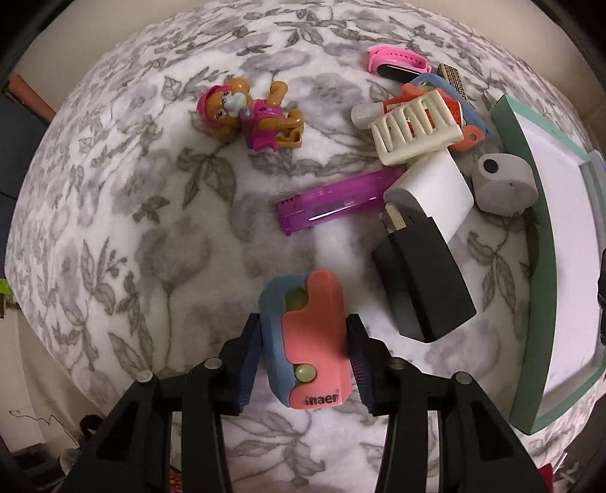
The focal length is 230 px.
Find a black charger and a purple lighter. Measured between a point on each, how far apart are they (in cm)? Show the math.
Black charger: at (422, 278), depth ≈ 8.6 cm
Purple lighter: at (333, 204), depth ≈ 12.3 cm
Gap in the image plane ≈ 4.9 cm
Depth gap = 12.3 - 8.6 = 3.7 cm
Total distance = √(gap in the image plane² + depth gap²) = √(4.9² + 3.7²) = 6.1 cm
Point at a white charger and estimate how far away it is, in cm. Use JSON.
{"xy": [431, 193], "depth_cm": 9.7}
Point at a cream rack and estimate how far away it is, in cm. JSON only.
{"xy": [414, 127], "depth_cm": 9.8}
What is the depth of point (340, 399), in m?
0.098
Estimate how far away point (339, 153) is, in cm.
13.8
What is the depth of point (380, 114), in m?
0.121
